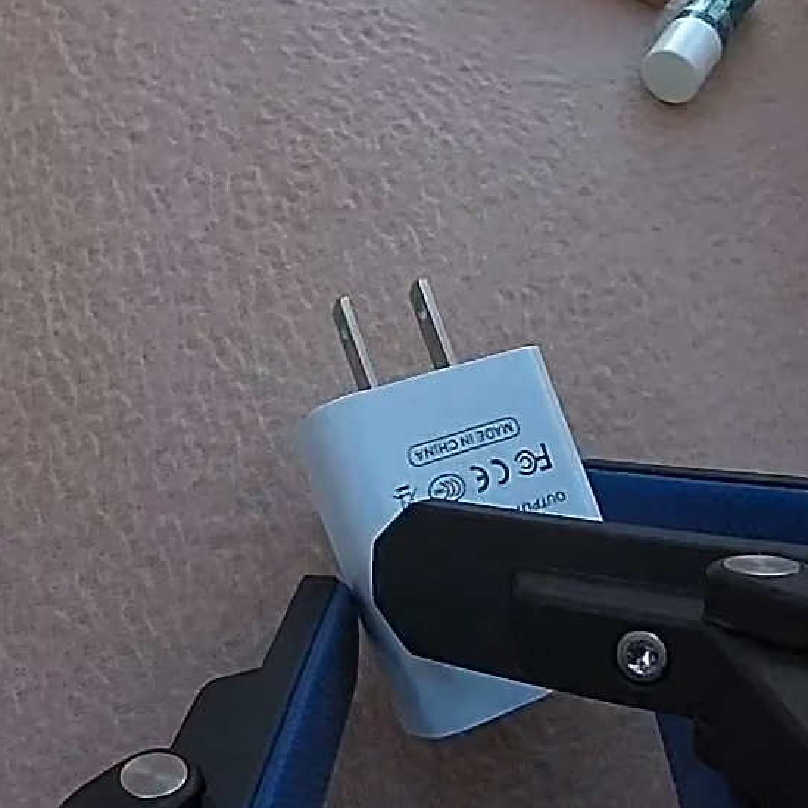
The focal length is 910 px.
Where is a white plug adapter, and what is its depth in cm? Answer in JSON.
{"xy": [462, 431], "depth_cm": 11.9}
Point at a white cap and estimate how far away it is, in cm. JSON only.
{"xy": [683, 53], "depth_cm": 20.6}
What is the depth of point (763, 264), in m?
0.208
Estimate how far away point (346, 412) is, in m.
0.116
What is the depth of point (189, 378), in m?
0.147
